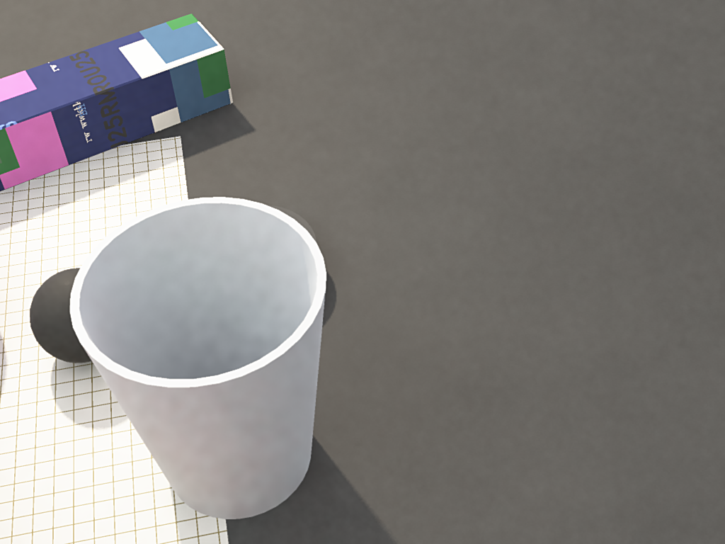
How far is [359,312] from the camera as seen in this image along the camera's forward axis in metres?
0.46

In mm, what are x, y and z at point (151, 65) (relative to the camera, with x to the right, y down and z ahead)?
(-117, -114, 539)

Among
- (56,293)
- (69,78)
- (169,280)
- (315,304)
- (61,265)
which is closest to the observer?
(315,304)

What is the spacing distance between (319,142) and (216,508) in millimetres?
237

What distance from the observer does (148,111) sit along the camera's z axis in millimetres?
548

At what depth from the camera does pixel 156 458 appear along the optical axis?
0.37 m

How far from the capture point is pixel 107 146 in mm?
548

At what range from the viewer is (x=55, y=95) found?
1.717 feet

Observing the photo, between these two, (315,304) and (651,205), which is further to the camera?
(651,205)

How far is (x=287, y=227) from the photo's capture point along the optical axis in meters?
0.35

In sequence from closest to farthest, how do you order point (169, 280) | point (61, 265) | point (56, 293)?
point (169, 280), point (56, 293), point (61, 265)

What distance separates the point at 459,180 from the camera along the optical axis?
20.61 inches

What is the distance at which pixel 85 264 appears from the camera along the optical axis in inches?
13.45

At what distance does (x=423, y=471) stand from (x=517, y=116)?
0.24m

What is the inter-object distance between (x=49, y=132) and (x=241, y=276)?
0.20m

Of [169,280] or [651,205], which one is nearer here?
[169,280]

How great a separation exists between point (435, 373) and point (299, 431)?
0.09m

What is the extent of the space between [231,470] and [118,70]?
273mm

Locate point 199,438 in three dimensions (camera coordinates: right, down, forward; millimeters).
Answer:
(-56, 57, 333)

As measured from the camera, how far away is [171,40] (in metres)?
0.56

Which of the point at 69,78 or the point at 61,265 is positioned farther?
the point at 69,78

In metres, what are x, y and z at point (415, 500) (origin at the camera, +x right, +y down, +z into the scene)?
(0.022, 0.092, 0.394)

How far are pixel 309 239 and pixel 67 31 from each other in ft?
1.21
